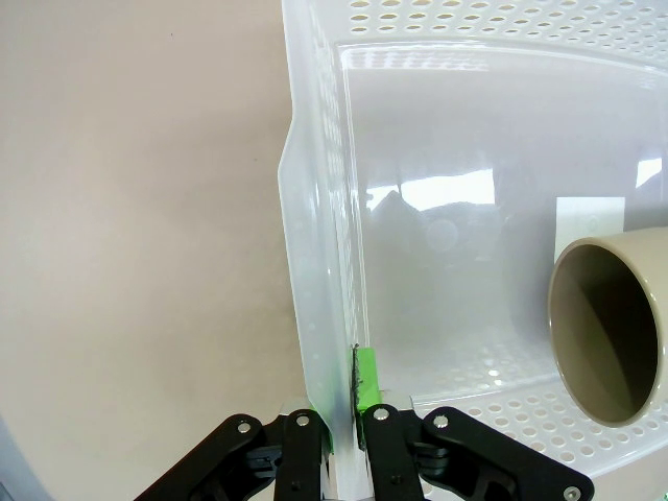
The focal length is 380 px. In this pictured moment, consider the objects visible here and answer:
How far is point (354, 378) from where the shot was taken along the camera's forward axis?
121mm

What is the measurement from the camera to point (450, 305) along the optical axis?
0.665ft

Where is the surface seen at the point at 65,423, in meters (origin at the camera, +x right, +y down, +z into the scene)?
(-0.209, 0.132, 0.232)

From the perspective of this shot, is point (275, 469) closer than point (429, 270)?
Yes

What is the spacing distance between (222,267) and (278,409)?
0.093 metres

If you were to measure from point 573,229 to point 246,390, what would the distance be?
0.219 meters

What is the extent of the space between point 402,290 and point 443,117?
93mm

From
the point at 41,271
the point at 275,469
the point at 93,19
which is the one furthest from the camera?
the point at 41,271

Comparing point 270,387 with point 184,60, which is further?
point 270,387

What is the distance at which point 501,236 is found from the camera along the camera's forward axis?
19.2 cm

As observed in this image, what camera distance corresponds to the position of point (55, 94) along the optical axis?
0.555ft

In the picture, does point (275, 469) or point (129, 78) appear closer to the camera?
point (275, 469)

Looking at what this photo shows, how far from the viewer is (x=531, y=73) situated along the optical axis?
162 mm

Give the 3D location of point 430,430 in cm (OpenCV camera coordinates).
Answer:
(2.6, 4.3, 8.5)

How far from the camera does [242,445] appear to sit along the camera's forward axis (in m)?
0.082

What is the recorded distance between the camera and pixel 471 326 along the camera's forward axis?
0.206 m

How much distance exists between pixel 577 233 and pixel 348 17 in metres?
0.173

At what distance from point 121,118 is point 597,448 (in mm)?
317

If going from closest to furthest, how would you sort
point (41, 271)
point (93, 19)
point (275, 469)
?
point (275, 469), point (93, 19), point (41, 271)

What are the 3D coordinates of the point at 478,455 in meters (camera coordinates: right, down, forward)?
(0.035, 0.045, 0.074)

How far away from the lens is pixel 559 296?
18.8 cm

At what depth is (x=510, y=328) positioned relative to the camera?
206mm

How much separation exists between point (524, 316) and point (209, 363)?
191 millimetres
